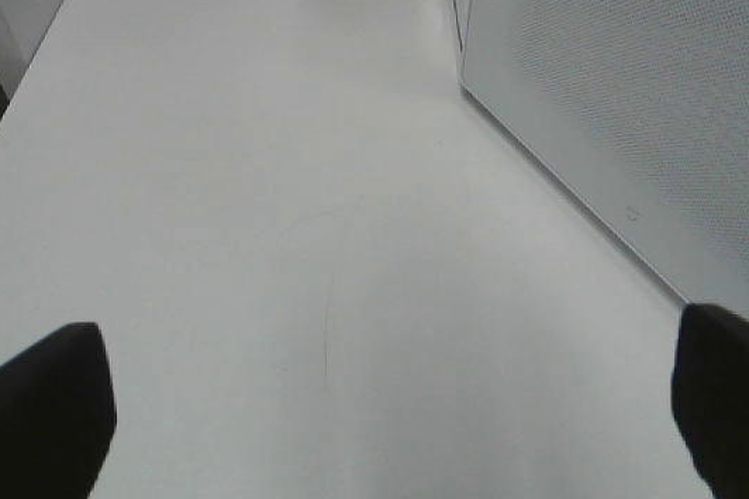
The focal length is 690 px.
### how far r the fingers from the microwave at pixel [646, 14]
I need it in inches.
11.4 in.

